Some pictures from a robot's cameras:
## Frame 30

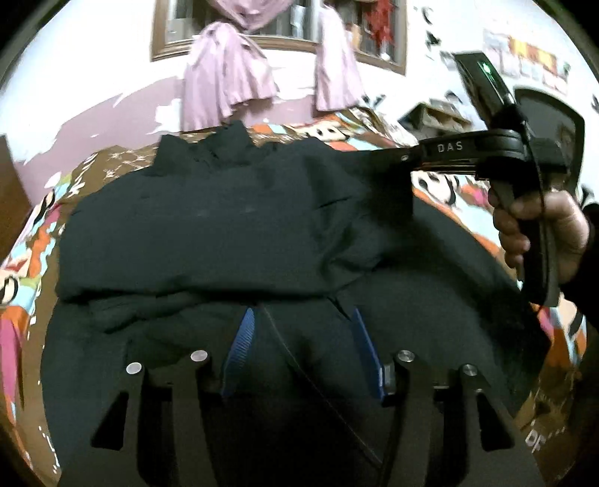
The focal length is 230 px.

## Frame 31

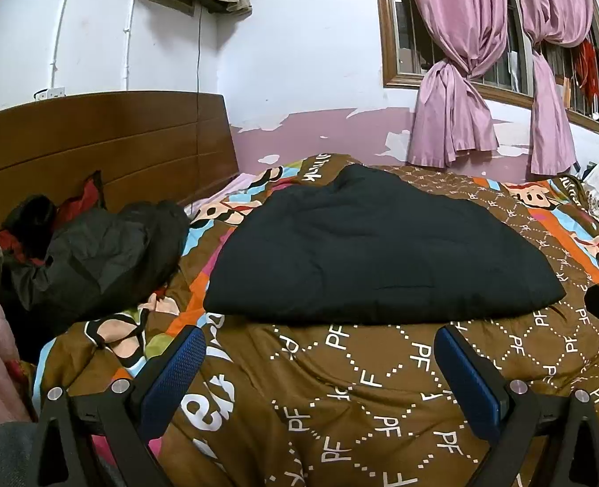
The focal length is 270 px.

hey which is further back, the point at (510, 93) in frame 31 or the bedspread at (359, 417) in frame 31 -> The point at (510, 93) in frame 31 is deeper.
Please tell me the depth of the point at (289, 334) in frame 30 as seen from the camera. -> Close to 16.7 cm.
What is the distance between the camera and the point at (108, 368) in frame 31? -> Its depth is about 25.3 cm.
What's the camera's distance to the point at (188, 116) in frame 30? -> 83.1 cm or so.
